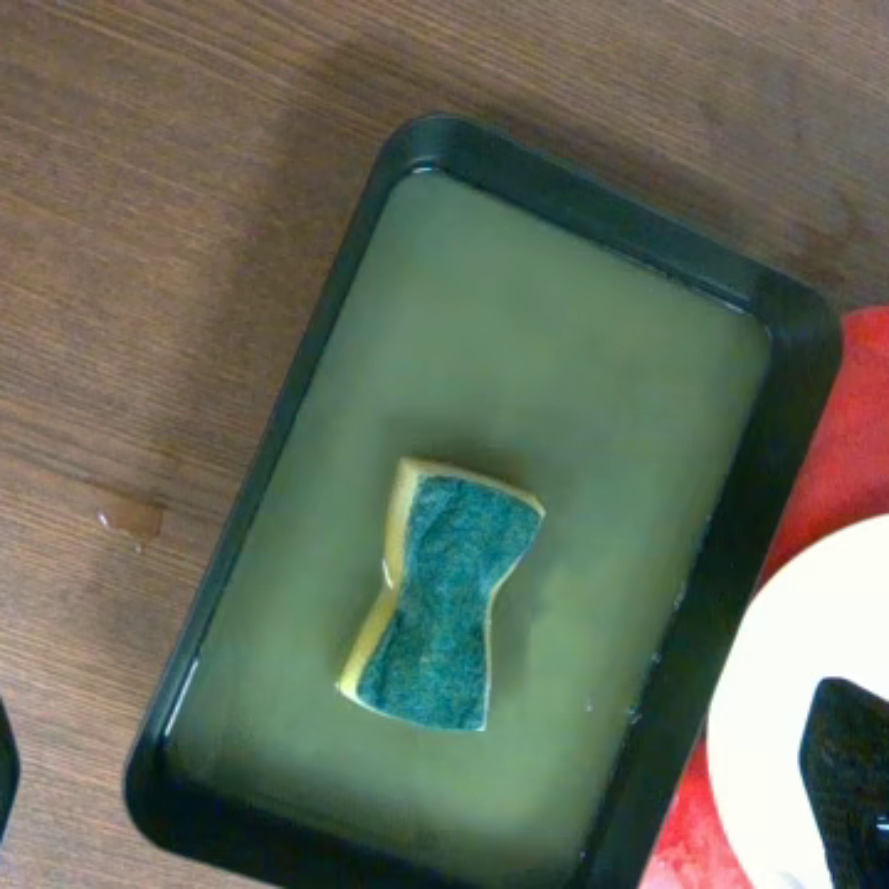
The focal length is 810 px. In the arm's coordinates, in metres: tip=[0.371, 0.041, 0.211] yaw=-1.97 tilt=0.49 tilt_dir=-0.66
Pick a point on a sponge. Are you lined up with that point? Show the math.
Sponge: at (465, 519)
Spot straight below the gripper: (335, 544)
Offset right in the image ≈ 0.045 m
Offset up in the image ≈ 0.011 m
Image right, in the arm's axes = (cos(yaw), sin(yaw)) = (cos(-1.97), sin(-1.97)) = (-0.389, -0.921)
Image up, in the arm's axes = (-sin(yaw), cos(yaw)) = (0.921, -0.389)
Move = offset right × image right + offset up × image up = 0.045 × (-0.389, -0.921) + 0.011 × (0.921, -0.389) = (-0.007, -0.046) m
Target = tip + move = (0.371, 0.041) + (-0.007, -0.046) = (0.364, -0.005) m
Distance to move = √((-0.007)² + (-0.046)²) = 0.047 m
Lined up (within 0.02 m)? 0.047 ≥ 0.02, so no
